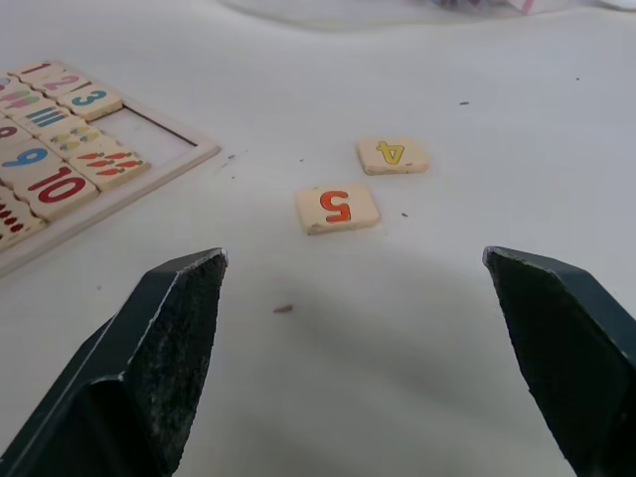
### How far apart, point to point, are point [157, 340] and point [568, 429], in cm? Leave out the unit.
7.4

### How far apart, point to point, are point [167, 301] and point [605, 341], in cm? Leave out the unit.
7.2

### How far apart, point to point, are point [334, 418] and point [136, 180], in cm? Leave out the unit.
15.3

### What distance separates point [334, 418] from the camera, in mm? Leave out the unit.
114

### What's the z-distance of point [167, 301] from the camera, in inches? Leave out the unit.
2.7

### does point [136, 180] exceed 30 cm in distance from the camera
no

